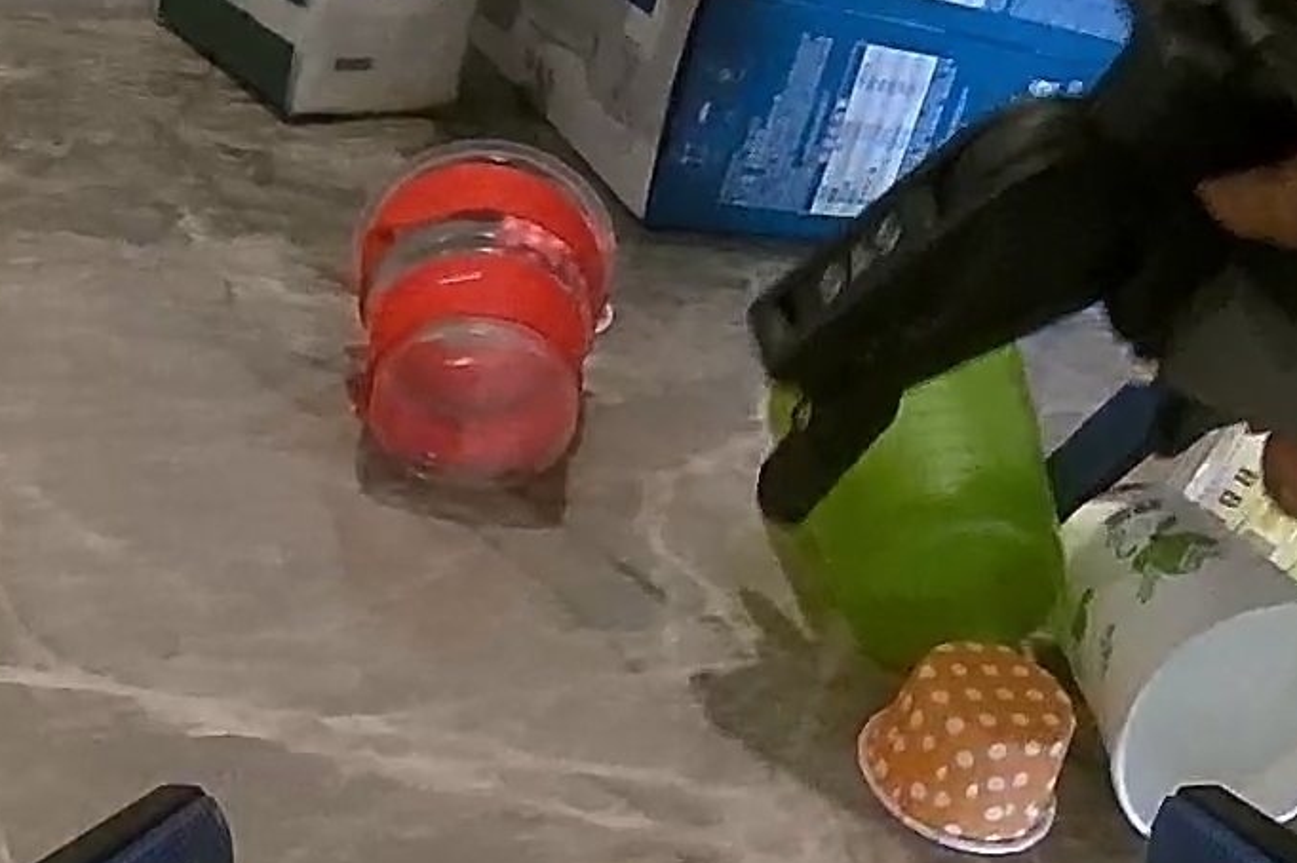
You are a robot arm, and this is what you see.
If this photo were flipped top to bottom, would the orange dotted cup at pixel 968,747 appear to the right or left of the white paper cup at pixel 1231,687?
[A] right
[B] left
B
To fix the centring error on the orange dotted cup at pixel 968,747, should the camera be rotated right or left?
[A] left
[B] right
B
